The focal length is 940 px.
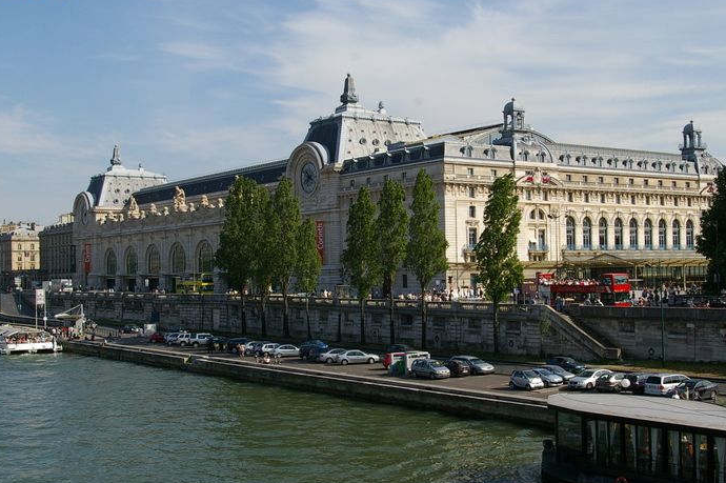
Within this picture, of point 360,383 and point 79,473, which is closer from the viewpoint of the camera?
point 79,473

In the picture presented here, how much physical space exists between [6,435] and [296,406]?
14.2 meters

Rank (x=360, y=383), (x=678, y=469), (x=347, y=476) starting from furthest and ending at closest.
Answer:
(x=360, y=383) → (x=347, y=476) → (x=678, y=469)

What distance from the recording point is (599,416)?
99.8ft

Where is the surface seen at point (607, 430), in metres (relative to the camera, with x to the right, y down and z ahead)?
(7.95, 6.16, 30.21)

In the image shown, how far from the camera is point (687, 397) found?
40.1 meters

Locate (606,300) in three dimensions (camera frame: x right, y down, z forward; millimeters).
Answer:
(17165, 4153, 65621)

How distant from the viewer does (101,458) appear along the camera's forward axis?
39344 millimetres

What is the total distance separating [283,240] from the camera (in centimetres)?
7859

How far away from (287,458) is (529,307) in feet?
86.6

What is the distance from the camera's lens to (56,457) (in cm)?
3985

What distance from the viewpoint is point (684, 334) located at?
52460 millimetres

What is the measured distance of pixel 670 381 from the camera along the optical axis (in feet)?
138

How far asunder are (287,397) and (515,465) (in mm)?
20642

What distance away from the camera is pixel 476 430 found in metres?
41.2

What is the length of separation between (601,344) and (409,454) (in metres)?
22.2

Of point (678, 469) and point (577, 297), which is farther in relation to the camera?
point (577, 297)

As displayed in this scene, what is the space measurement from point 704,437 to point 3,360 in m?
65.4

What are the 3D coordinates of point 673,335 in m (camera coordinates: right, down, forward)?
(17.71, 5.33, 52.94)

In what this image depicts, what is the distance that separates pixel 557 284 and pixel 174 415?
30.1 m

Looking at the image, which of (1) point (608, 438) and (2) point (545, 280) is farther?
(2) point (545, 280)

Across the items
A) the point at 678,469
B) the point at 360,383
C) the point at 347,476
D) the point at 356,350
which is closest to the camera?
the point at 678,469

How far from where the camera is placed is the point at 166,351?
72977mm
